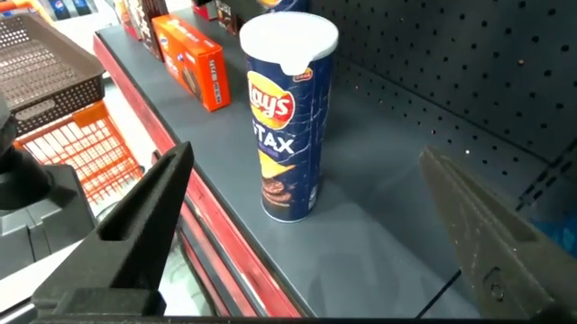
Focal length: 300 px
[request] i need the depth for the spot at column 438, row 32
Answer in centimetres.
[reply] 34.9 cm
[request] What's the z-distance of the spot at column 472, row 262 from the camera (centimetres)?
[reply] 8.7 cm
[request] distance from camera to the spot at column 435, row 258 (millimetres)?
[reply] 317 mm
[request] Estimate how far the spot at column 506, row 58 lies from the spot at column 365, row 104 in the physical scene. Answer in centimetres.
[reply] 21.3 cm
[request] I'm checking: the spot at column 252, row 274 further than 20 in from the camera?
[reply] no
